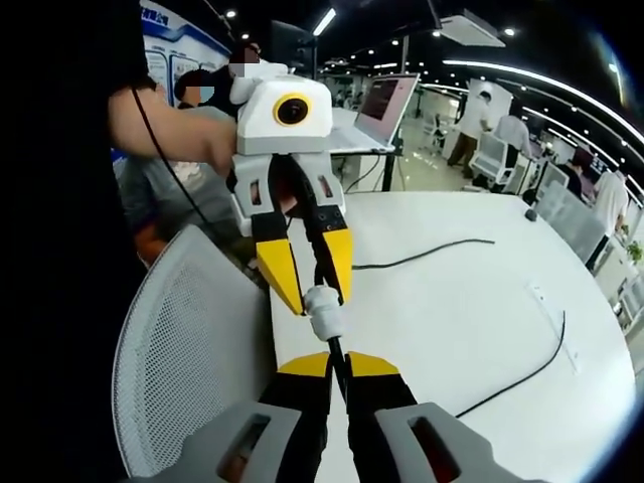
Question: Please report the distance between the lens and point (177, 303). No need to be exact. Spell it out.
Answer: twenty-one centimetres

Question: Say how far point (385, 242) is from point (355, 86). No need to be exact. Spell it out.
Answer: five hundred thirty-nine centimetres

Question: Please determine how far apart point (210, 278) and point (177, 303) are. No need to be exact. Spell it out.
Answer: seven centimetres

